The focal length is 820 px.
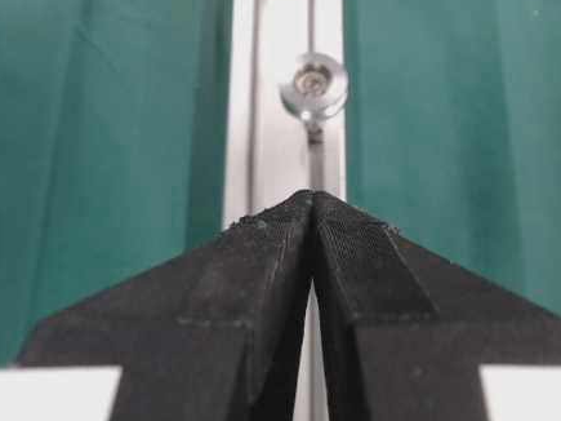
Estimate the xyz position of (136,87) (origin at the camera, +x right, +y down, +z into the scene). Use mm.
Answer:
(-83, -71, 471)

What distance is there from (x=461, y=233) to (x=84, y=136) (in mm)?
211

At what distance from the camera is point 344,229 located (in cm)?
10.1

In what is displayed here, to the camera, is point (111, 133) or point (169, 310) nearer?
point (169, 310)

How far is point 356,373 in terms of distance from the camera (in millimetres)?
60

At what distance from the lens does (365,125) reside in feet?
1.482

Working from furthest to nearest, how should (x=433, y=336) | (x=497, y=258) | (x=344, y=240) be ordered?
(x=497, y=258) > (x=344, y=240) > (x=433, y=336)

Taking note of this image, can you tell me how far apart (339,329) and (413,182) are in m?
0.371

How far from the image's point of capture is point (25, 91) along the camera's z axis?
0.473 meters

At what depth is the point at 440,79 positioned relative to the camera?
1.526ft

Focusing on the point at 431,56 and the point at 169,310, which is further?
the point at 431,56

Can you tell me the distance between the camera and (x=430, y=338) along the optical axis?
0.060m

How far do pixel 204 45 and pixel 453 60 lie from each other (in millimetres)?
146

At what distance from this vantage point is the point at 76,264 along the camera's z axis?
16.56 inches

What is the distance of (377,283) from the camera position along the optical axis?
0.077 m

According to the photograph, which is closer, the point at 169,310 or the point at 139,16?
the point at 169,310

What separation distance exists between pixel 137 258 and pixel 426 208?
151 millimetres

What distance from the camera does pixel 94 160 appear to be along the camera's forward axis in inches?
17.67

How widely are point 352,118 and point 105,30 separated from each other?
16.0 cm

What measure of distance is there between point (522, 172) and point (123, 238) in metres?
0.214

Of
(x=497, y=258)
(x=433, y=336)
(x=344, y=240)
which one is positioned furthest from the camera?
(x=497, y=258)

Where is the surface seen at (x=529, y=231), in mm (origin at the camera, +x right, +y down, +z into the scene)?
(128, 11, 418)

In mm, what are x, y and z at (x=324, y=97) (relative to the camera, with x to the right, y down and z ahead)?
(22, -56, 405)
